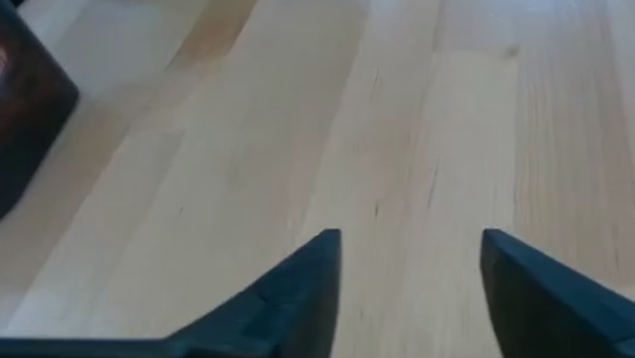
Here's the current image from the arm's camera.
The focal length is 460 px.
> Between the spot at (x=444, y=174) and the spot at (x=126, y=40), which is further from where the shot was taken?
The spot at (x=126, y=40)
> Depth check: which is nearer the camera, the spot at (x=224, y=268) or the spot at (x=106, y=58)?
The spot at (x=224, y=268)
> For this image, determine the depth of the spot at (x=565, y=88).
0.211 m
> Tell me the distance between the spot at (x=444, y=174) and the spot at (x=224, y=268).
0.111 m
